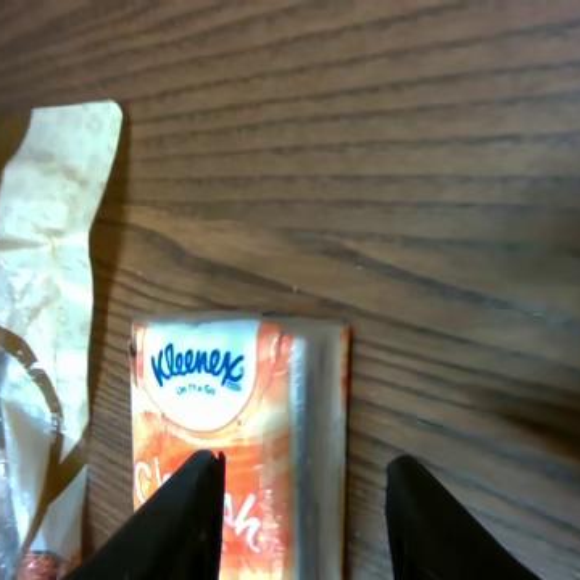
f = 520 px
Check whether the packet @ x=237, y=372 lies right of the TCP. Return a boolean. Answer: false
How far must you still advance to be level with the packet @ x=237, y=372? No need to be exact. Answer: 2 cm
